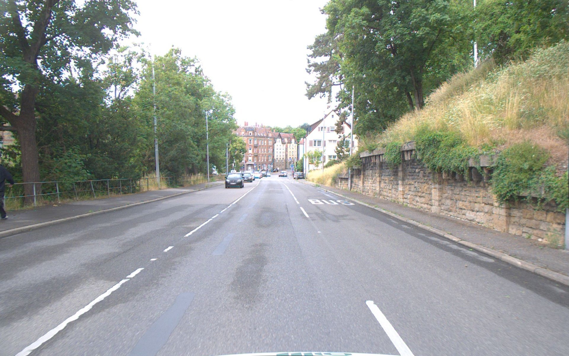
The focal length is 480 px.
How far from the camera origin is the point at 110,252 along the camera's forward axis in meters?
9.04

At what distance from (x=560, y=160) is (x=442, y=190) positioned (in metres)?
6.60

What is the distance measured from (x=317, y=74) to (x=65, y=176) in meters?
39.0

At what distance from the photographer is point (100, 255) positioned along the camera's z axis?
8.72m

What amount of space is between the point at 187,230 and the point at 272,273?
5.75m

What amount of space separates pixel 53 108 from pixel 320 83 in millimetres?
31838

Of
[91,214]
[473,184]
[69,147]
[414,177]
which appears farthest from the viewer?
[69,147]

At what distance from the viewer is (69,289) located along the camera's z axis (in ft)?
20.6

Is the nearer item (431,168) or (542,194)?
(542,194)

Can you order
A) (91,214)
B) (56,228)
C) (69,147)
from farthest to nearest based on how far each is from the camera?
1. (69,147)
2. (91,214)
3. (56,228)

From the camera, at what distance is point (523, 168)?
10.9 metres

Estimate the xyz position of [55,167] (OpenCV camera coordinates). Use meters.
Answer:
(-10.33, -0.30, 21.16)

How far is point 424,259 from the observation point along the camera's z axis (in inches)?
348

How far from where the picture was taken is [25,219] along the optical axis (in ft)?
44.3

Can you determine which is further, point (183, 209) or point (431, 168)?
point (183, 209)

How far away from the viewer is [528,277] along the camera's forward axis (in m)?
7.51

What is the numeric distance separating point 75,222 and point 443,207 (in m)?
12.3

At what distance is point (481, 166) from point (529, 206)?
2.17 m

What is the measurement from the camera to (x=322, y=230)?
12589 mm

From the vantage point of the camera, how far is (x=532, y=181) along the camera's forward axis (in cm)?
1057

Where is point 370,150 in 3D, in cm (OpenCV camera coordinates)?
(486, -138, 2847)

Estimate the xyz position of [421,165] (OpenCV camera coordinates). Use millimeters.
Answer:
(5521, -375, 19999)
